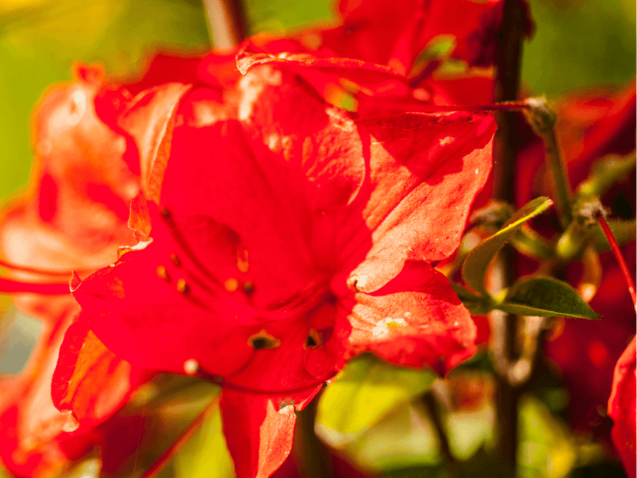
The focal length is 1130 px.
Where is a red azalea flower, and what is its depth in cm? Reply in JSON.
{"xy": [280, 253], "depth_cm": 13.4}
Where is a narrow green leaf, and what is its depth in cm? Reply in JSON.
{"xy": [368, 395], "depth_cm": 14.8}
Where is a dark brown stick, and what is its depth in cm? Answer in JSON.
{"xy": [507, 193], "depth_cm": 13.5}
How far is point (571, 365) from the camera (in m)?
0.152
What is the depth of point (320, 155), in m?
0.126
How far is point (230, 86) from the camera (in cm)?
13.8
